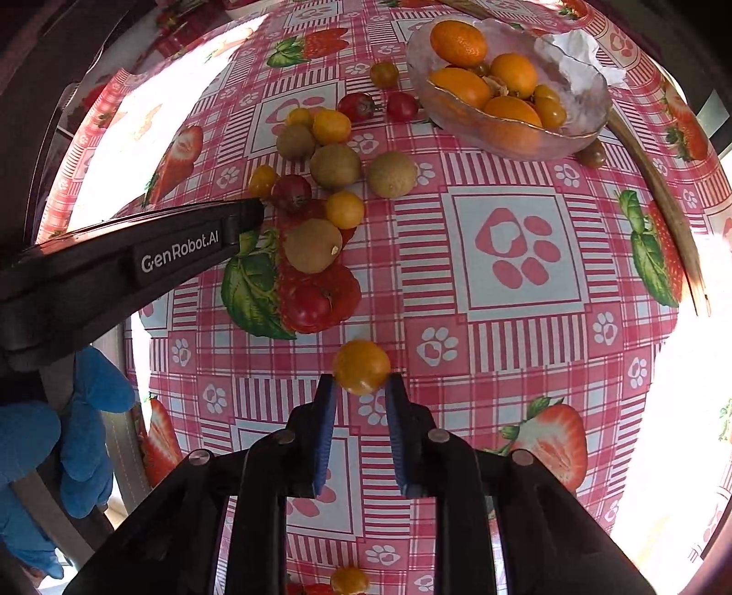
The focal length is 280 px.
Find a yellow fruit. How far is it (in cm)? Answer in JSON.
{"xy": [344, 207], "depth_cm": 13.0}
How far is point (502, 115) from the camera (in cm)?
10.4
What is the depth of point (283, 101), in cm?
17.3
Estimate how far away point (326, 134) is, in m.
0.14
